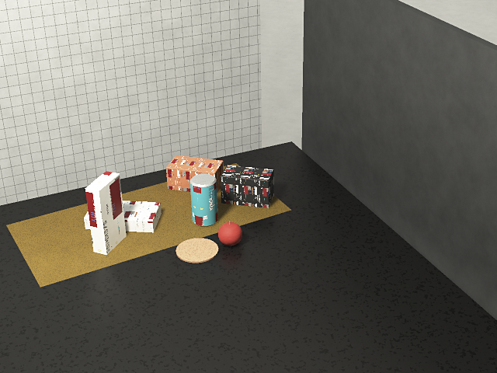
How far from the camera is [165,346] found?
165.4 centimetres

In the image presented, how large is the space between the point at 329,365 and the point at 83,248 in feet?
2.33

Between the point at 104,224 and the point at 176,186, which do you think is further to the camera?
the point at 176,186

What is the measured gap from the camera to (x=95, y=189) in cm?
186.3

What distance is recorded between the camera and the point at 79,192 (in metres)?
2.22

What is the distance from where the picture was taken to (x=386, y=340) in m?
1.66

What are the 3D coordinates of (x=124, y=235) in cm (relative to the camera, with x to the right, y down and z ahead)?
(-30.9, 12.1, 201.0)

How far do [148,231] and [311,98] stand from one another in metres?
0.67

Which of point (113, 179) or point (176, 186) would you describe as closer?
point (113, 179)

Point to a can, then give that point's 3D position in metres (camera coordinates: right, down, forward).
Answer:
(203, 200), at (-0.111, 0.034, 2.009)

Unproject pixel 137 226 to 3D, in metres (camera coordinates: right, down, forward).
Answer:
(-0.280, 0.101, 2.028)

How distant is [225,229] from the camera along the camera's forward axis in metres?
1.95

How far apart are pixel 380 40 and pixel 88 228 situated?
2.843ft

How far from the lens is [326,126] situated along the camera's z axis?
2327 millimetres

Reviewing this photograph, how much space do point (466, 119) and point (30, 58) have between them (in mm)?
1232

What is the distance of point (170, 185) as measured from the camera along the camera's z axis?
2.22m

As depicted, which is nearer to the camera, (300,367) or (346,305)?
(300,367)

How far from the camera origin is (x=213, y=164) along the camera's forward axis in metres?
2.20
